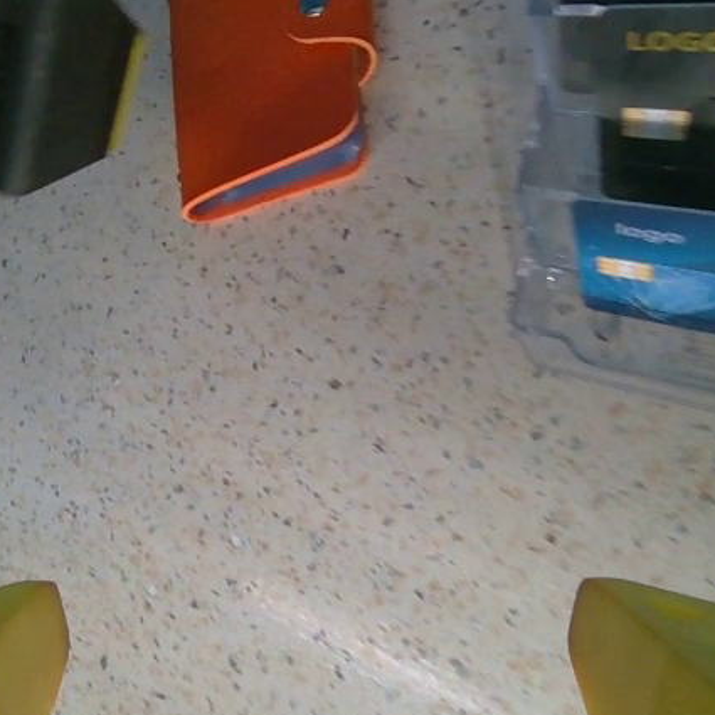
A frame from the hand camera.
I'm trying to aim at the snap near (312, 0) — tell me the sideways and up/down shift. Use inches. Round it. I'd say 0 inches to the left and 3 inches up.
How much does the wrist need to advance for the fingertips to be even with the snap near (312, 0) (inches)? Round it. About 7 inches, forward only.
